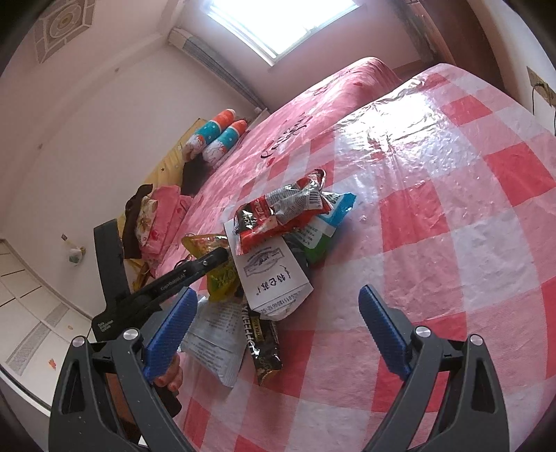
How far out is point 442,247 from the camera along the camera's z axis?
0.114 metres

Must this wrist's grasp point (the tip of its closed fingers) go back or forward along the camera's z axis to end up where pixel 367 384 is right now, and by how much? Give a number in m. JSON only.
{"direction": "back", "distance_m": 0.032}

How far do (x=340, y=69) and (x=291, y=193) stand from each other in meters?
2.517

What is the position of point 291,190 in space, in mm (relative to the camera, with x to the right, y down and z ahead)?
(11, -38, 202)

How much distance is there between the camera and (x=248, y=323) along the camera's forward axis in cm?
17.4

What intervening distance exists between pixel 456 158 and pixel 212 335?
30.3cm

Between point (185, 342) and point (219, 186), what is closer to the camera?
point (185, 342)

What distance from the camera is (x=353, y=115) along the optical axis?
12.63 inches

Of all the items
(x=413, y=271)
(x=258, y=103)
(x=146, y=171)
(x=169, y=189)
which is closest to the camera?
(x=413, y=271)

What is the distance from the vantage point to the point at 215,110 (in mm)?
2514

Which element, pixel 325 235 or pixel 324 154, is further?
pixel 324 154

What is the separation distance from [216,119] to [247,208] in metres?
2.189

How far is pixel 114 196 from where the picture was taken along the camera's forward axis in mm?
1761

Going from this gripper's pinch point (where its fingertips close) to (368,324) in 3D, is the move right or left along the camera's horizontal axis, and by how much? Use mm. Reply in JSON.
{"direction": "right", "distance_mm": 43}

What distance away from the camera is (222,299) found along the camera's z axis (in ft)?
0.775

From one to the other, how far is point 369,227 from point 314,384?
0.134 meters

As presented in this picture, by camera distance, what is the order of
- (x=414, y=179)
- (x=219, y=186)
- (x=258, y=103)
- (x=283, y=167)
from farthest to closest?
(x=258, y=103) → (x=219, y=186) → (x=283, y=167) → (x=414, y=179)

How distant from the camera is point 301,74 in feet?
6.919

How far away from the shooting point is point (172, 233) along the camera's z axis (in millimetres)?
1644

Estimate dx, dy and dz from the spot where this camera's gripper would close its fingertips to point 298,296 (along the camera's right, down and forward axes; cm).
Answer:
(1.3, 1.7, 3.7)

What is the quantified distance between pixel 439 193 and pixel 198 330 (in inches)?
11.51

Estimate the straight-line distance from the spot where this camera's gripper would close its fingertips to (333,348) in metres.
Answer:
0.060

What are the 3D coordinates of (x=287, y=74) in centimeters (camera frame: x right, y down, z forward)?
(8.9, -195.2, 218.0)

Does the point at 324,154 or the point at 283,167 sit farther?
the point at 283,167

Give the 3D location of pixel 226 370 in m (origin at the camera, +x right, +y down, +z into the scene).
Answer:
(-0.054, 0.141, 0.178)

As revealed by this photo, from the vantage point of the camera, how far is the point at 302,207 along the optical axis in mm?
177

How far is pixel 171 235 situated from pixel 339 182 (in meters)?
1.698
